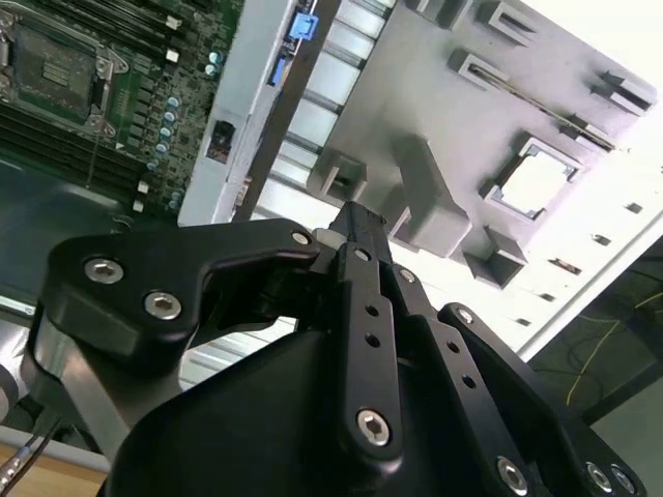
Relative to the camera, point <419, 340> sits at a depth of 4 inches.
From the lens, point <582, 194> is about 15 inches away.
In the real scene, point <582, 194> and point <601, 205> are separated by 1 inch, point to point.
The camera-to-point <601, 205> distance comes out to 15 inches.
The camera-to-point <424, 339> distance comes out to 4 inches.
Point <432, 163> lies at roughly 12 inches from the camera.
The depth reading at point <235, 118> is 7 inches.
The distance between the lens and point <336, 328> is 3 inches.
